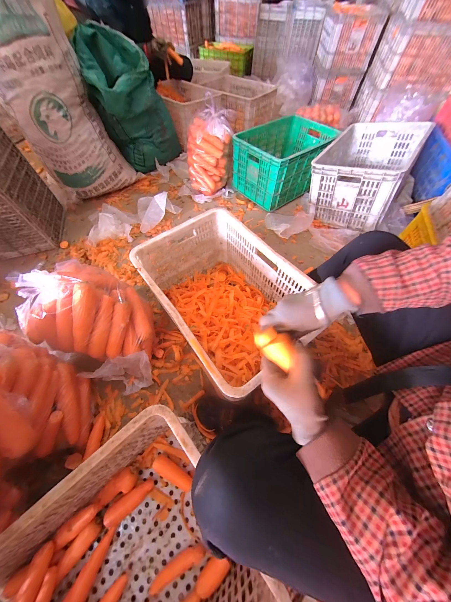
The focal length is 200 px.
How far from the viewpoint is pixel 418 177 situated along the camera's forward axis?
1.044 meters

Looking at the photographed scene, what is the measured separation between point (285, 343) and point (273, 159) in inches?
36.75

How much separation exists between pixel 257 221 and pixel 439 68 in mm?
1414

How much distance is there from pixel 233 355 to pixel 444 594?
1.560 feet

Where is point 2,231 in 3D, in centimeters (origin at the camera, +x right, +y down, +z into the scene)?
(-91.9, -28.6, 82.3)

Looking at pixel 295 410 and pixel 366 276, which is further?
pixel 366 276

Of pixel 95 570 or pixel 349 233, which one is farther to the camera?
pixel 349 233

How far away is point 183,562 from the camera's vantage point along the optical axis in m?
0.449

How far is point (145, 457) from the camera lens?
54.7 cm

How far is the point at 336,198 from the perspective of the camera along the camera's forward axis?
2.945 feet

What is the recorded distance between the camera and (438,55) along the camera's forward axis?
1118 mm

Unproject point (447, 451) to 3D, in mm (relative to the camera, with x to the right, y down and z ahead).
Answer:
(228, 154, 204)

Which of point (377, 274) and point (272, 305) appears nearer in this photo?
point (377, 274)

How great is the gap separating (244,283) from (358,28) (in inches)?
78.61

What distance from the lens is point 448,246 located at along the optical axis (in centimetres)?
26.7

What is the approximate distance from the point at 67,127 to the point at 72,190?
27.4 centimetres

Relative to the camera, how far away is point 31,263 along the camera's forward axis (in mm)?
945

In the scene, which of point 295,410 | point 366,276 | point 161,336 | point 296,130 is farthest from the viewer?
point 296,130

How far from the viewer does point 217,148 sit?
1008 millimetres

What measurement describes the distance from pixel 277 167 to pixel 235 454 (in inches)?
41.72

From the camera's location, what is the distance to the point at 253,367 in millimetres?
592

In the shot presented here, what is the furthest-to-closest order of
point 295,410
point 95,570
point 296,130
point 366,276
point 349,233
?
1. point 296,130
2. point 349,233
3. point 95,570
4. point 366,276
5. point 295,410

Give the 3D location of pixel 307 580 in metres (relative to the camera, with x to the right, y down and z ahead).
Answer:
(0.084, 0.288, 0.205)
